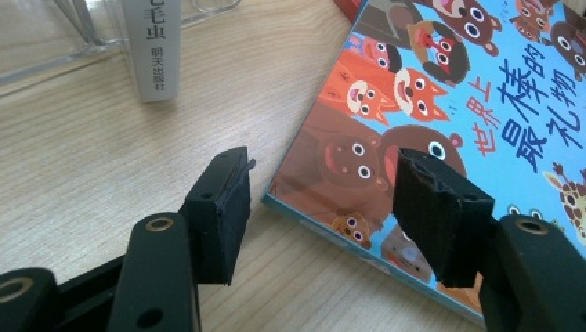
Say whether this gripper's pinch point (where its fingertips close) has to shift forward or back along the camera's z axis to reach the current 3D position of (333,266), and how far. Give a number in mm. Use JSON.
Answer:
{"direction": "forward", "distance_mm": 21}

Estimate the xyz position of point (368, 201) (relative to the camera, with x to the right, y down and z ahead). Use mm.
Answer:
(29, 14, 117)

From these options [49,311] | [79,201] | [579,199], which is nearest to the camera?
[49,311]

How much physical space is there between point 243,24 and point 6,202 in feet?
0.428

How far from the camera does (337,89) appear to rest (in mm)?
131

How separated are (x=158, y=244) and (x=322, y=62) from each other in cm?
14.2

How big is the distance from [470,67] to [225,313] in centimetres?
17.7

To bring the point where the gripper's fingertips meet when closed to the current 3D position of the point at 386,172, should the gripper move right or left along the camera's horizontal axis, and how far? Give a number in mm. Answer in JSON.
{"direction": "right", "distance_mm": 29}

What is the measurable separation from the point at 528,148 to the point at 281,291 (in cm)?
15.0

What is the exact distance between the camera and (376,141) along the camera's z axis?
12.7cm

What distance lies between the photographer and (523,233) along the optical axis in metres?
0.061

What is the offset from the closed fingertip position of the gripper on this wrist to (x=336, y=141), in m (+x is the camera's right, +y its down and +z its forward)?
(0.008, -0.012, 0.009)

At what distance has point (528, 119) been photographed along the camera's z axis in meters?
0.169

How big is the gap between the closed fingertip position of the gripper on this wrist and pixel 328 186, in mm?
7

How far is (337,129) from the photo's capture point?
12.3 cm

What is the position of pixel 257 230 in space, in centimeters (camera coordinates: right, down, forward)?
(-1.5, 2.7, 12.7)

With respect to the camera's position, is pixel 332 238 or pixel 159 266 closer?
pixel 159 266

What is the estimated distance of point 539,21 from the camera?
216 millimetres

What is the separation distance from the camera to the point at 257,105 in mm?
148

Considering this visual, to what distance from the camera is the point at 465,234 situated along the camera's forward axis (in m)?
0.068

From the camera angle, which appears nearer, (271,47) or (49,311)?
(49,311)

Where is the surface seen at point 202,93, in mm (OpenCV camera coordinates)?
(-43, -34, 141)

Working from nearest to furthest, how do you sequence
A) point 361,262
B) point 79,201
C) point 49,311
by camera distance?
point 49,311 < point 79,201 < point 361,262

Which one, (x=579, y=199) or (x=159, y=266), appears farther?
(x=579, y=199)

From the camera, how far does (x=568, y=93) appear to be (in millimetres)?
194

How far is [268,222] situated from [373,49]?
9.7 centimetres

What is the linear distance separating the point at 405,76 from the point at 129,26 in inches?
4.72
